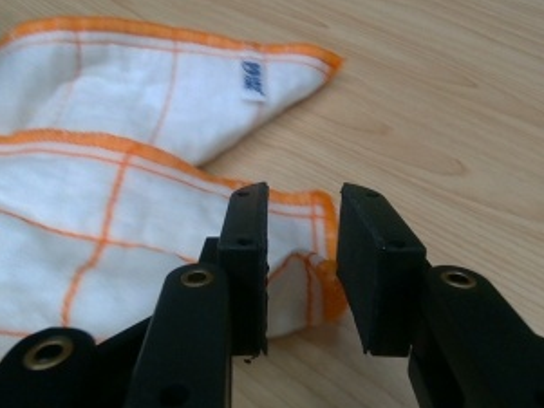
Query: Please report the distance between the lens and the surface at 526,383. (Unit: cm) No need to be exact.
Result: I'd estimate 5 centimeters.
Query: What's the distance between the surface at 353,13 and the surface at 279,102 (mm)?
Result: About 112 millimeters, straight-line.
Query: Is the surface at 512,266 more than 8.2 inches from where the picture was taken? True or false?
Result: false
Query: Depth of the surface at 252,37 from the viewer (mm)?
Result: Looks like 246 millimeters.
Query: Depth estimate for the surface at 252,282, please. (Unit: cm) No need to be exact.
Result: Somewhere near 8 centimeters.
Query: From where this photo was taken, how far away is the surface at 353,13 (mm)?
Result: Close to 262 millimeters.
